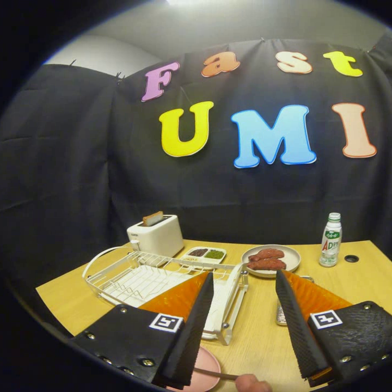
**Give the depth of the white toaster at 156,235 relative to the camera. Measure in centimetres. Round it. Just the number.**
60

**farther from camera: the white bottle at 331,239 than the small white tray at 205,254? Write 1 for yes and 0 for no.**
0

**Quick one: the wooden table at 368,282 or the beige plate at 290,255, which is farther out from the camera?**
beige plate

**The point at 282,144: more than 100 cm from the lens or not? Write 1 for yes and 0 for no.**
0

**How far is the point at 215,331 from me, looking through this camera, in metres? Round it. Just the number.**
0.19

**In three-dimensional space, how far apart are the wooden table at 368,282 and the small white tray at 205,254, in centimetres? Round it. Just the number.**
58

